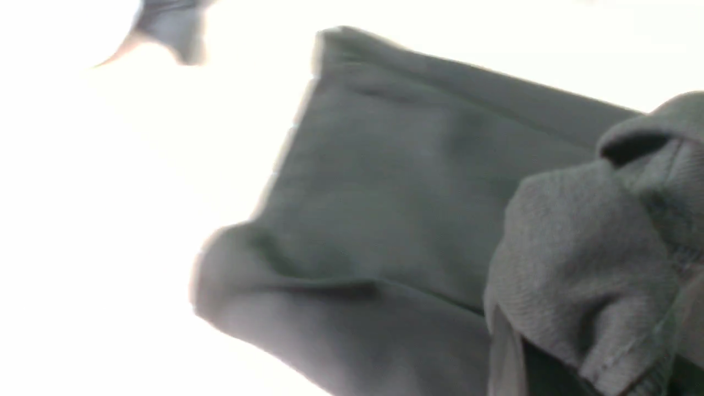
What's the length of the vector from point (301,205) to point (429,252)? (in cm) Round it.
10

Does the gap between the lens and point (429,252) exceed 19 centimetres?
yes

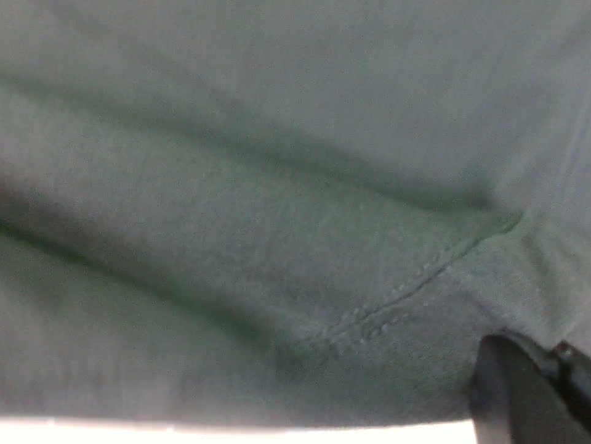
What's the length of the vector from point (529,96) to point (570,41)? (in cm) Round it.
2

Does the gap between the lens and point (540,145) exceed 9 centimetres?
yes

